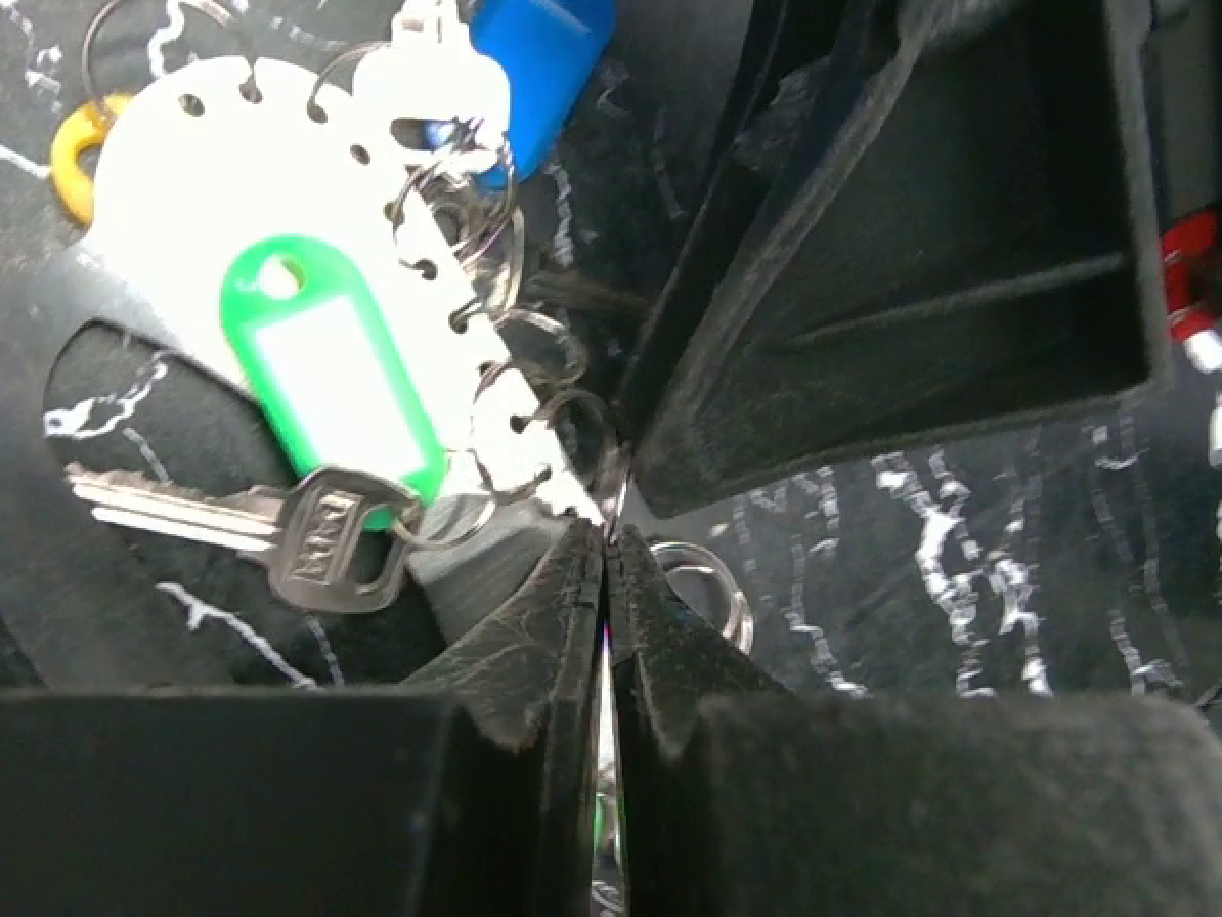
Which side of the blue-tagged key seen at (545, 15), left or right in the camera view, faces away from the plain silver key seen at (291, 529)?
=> right
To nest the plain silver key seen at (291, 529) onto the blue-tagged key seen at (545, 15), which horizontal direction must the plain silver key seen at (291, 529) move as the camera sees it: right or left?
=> right
